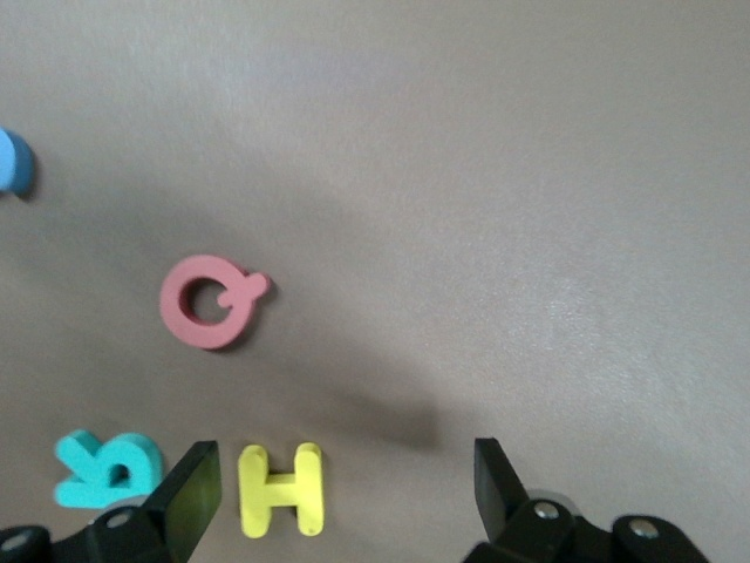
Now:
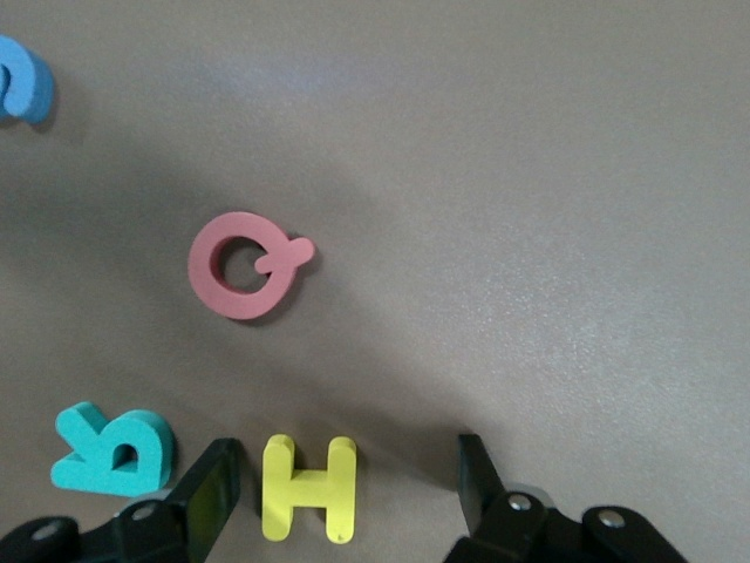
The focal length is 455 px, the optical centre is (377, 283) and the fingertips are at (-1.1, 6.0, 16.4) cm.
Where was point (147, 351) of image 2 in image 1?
[131, 381]
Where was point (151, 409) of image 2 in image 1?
[139, 432]
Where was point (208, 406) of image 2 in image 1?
[187, 424]
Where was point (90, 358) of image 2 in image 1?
[82, 392]
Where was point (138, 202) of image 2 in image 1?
[113, 252]
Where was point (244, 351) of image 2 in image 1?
[216, 373]
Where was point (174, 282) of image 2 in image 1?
[149, 319]
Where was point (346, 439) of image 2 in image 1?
[311, 445]
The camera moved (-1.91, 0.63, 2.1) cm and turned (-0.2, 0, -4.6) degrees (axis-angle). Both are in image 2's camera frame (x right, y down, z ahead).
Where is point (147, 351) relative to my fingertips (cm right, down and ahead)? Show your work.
Match in image 1: (131, 381)
Lens distortion: small
With the camera's turn undone = (131, 381) rotated by (0.2, 0, 4.6) degrees = (124, 359)
Shift in x = 124 - 147 = -23 px
Pixels from centre = 124 - 377 = -253 px
Depth = (focal length · move right - pixels from centre · move ahead) / shift = (455 · (-1.91) - (-253) · 2.1) / (-23) = (-869.05 - (-531.3)) / (-23) = -337.75 / (-23) = 14.7 cm
Right of the camera = (x - centre x) · depth / focal length = (147 - 377) · 14.7 / 455 = -7.4 cm
Down from the camera = (y - centre y) · depth / focal length = (351 - 283) · 14.7 / 455 = 2.2 cm
From the fingertips = (right, down, depth) - fingertips = (-7.4, 2.2, 14.7) - (-1.1, 6.0, 16.4) = (-6.3, -3.8, -1.7) cm
Would closing now pinch that exact spot? no
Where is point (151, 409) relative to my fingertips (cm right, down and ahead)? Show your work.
Match in image 1: (139, 432)
Lens distortion: small
With the camera's turn undone = (139, 432) rotated by (0.2, 0, 4.6) degrees = (128, 411)
Shift in x = 128 - 151 = -23 px
Pixels from centre = 128 - 377 = -249 px
Depth = (focal length · move right - pixels from centre · move ahead) / shift = (455 · (-1.91) - (-249) · 2.1) / (-23) = (-869.05 - (-522.9)) / (-23) = -346.15 / (-23) = 15.0 cm
Right of the camera = (x - centre x) · depth / focal length = (151 - 377) · 15.0 / 455 = -7.5 cm
Down from the camera = (y - centre y) · depth / focal length = (409 - 283) · 15.0 / 455 = 4.2 cm
From the fingertips = (right, down, depth) - fingertips = (-7.5, 4.2, 15.0) - (-1.1, 6.0, 16.4) = (-6.4, -1.8, -1.4) cm
Would closing now pinch that exact spot? no
